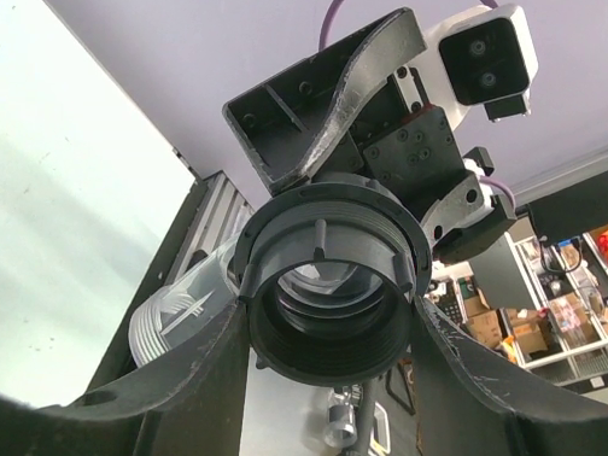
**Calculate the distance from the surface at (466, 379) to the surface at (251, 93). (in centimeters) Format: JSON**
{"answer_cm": 16.6}

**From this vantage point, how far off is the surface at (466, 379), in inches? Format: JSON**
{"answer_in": 3.2}

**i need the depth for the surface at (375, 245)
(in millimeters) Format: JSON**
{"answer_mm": 141}

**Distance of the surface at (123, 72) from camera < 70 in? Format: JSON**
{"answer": true}

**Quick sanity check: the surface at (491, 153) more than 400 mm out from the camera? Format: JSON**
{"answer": true}

